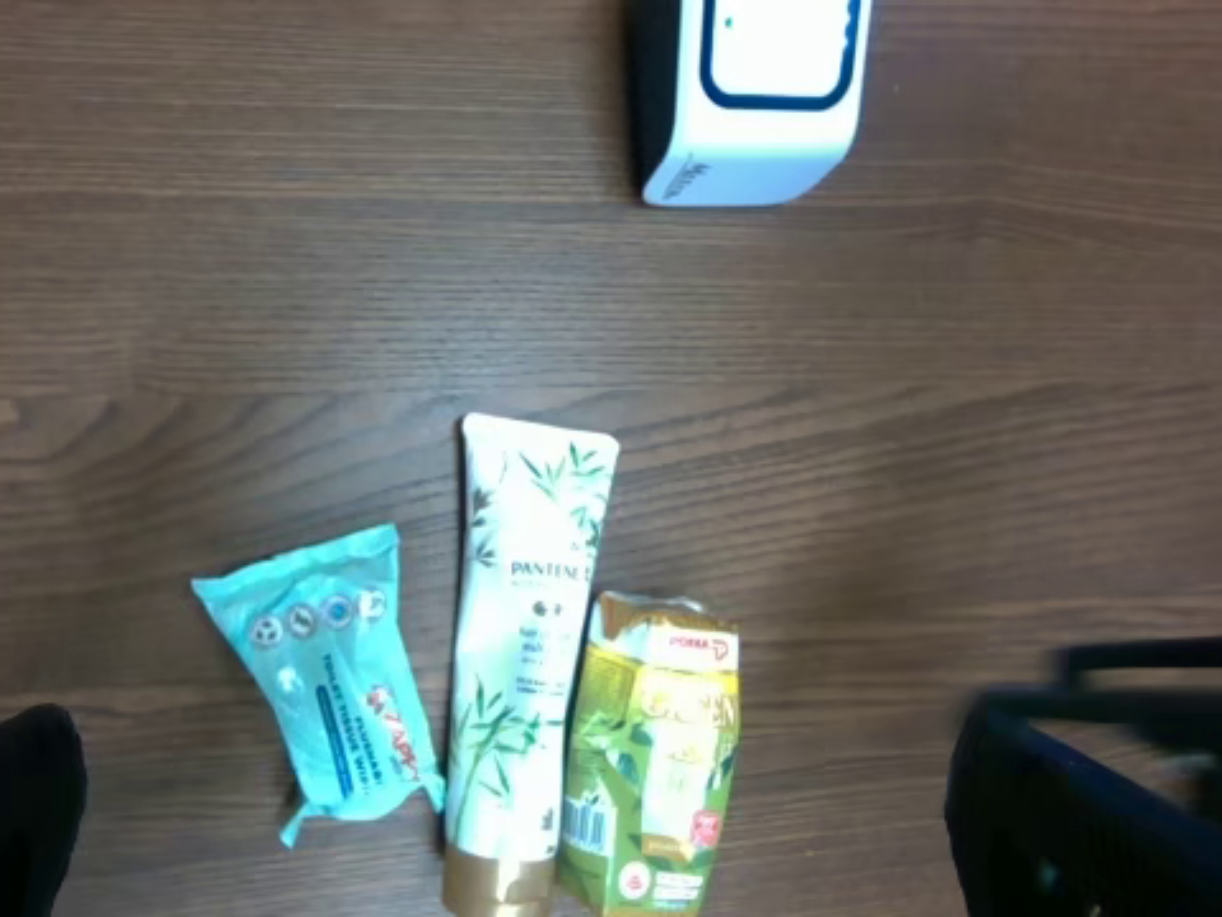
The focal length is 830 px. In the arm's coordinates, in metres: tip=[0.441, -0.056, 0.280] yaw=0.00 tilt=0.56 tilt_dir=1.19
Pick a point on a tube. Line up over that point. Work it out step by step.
Tube: at (535, 467)
Where the gripper would land: (357, 574)
Gap right in the picture ≈ 0.078 m
Gap up in the picture ≈ 0.047 m
Picture right, in the arm's axes = (cos(yaw), sin(yaw)) = (cos(0.00), sin(0.00)) = (1.000, 0.000)
Picture up, in the arm's axes = (-sin(yaw), cos(yaw)) = (0.000, 1.000)
Move = gap right × picture right + gap up × picture up = 0.078 × (1.000, 0.000) + 0.047 × (0.000, 1.000) = (0.078, 0.047) m
New position = tip + move = (0.441, -0.056) + (0.078, 0.047) = (0.519, -0.009) m
Distance to move = √(0.078² + 0.047²) = 0.091 m
Lined up to begin with (within 0.02 m)? 0.091 ≥ 0.02, so no
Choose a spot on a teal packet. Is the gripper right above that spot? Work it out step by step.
Teal packet: at (304, 610)
Where the gripper would land: (357, 574)
Gap right in the picture ≈ -0.022 m
Gap up in the picture ≈ -0.014 m
Picture right, in the arm's axes = (cos(yaw), sin(yaw)) = (cos(0.00), sin(0.00)) = (1.000, 0.000)
Picture up, in the arm's axes = (-sin(yaw), cos(yaw)) = (0.000, 1.000)
Move = gap right × picture right + gap up × picture up = -0.022 × (1.000, 0.000) + (-0.014) × (0.000, 1.000) = (-0.022, -0.014) m
New position = tip + move = (0.441, -0.056) + (-0.022, -0.014) = (0.419, -0.070) m
Distance to move = √((-0.022)² + (-0.014)²) = 0.026 m
Lined up (within 0.02 m)? 0.026 ≥ 0.02, so no
